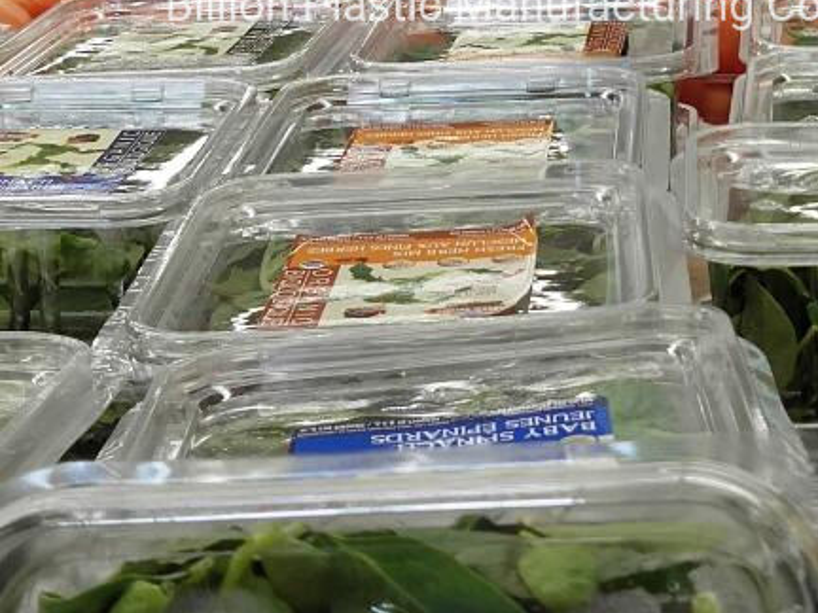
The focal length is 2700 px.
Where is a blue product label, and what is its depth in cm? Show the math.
Location: (462, 430)
Endpoints: (292, 441), (610, 419)
Span in the image = √((610 − 292)² + (441 − 419)²) = 319 px
Real span ≈ 11.9 cm
Distance = focal length × real span / span in the image = 2700 × 11.9 / 319 = 100.7 cm
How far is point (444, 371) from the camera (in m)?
1.048
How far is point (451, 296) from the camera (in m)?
1.135
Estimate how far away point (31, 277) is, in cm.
122.3
